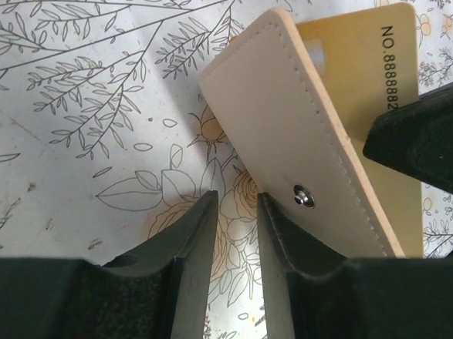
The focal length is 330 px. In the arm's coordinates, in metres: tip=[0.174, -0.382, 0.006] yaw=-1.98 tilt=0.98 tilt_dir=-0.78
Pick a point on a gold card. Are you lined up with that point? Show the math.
Gold card: at (361, 42)
Where the gripper would land, going straight down: (236, 199)
Gap right in the picture: about 0.002 m
Gap up in the picture: about 0.049 m
Picture right, in the arm's axes = (cos(yaw), sin(yaw)) = (cos(-1.98), sin(-1.98)) = (-0.398, -0.917)
Picture up, in the arm's axes = (-sin(yaw), cos(yaw)) = (0.917, -0.398)
Move = gap right * picture right + gap up * picture up = 0.002 * (-0.398, -0.917) + 0.049 * (0.917, -0.398) = (0.044, -0.021) m
New position = tip + move = (0.174, -0.382) + (0.044, -0.021) = (0.218, -0.403) m
Distance to move = sqrt(0.044^2 + (-0.021)^2) = 0.049 m
Lined up (within 0.02 m)? 0.049 >= 0.02, so no
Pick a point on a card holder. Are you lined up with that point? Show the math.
Card holder: at (263, 92)
Where the gripper would land, going straight down: (236, 199)
Gap right in the picture: about -0.017 m, after correcting for the viewing angle (in raw pixels, the point is right of the landing spot)
Gap up in the picture: about 0.037 m
Picture right, in the arm's axes = (cos(yaw), sin(yaw)) = (cos(-1.98), sin(-1.98)) = (-0.398, -0.917)
Picture up, in the arm's axes = (-sin(yaw), cos(yaw)) = (0.917, -0.398)
Move = gap right * picture right + gap up * picture up = -0.017 * (-0.398, -0.917) + 0.037 * (0.917, -0.398) = (0.041, 0.001) m
New position = tip + move = (0.174, -0.382) + (0.041, 0.001) = (0.215, -0.381) m
Distance to move = sqrt(0.041^2 + 0.001^2) = 0.041 m
Lined up (within 0.02 m)? 0.041 >= 0.02, so no
